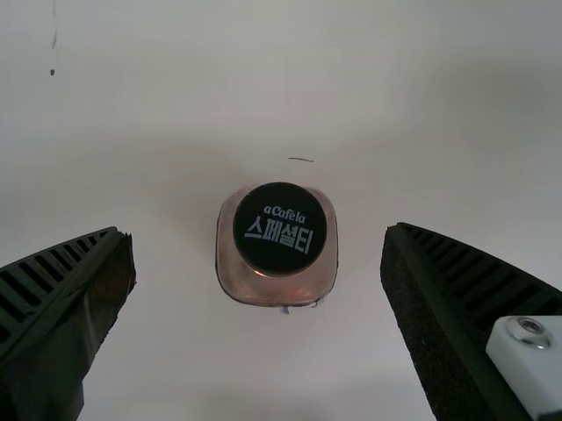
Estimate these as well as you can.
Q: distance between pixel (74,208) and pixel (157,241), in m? 0.082 m.
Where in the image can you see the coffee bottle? (278,244)
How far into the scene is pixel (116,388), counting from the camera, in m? 0.271 m.
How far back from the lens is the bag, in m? Not in frame.
